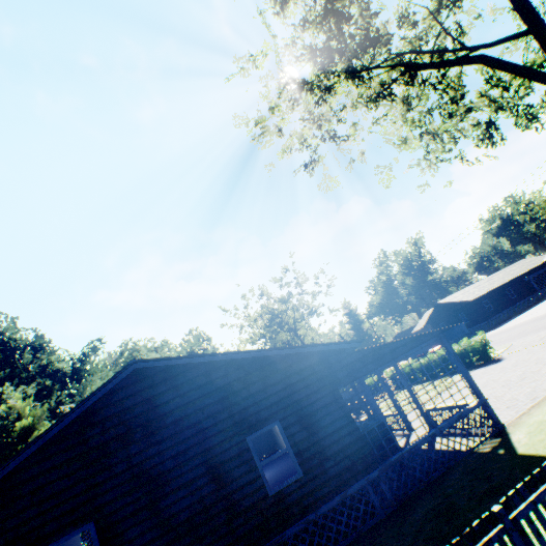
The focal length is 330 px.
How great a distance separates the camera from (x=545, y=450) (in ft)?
25.2

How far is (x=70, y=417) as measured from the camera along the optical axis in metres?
8.59

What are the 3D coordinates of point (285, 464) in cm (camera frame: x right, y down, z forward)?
(75, 1084, 1831)

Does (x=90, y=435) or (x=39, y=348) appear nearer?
(x=90, y=435)

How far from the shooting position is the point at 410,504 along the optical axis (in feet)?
28.6

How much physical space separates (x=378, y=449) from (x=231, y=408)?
479cm

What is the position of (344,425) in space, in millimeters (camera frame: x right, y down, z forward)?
(2173, 4607, 9702)

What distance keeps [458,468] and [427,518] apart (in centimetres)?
235

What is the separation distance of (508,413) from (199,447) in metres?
10.6

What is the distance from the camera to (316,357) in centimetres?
1051

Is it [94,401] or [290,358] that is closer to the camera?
[94,401]

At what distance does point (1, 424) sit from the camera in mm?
33158

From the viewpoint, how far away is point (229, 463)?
29.3 ft

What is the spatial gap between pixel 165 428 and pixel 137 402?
3.50ft

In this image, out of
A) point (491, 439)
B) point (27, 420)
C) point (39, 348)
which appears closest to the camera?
point (491, 439)

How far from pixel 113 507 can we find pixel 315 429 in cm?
546

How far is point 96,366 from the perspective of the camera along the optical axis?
166ft

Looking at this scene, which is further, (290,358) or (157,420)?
(290,358)

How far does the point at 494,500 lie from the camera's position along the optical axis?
6849mm

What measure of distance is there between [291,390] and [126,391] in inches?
184

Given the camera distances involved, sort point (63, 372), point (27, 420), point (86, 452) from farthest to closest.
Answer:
point (63, 372)
point (27, 420)
point (86, 452)

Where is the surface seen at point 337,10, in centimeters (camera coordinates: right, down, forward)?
(216, -860, 1107)

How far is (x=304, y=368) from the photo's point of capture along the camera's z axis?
10322mm
